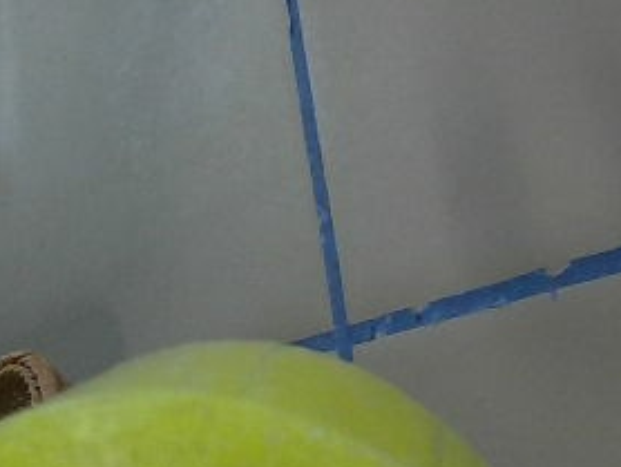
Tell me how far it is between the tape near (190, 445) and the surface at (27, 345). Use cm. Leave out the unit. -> 68.5
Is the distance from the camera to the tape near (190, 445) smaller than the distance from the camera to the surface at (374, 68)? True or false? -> True.
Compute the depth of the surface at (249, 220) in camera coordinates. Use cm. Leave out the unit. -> 60.6
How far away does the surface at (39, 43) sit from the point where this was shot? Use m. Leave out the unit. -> 0.785
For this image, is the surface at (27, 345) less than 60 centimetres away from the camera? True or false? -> False.
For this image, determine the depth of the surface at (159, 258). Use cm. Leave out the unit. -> 66.8
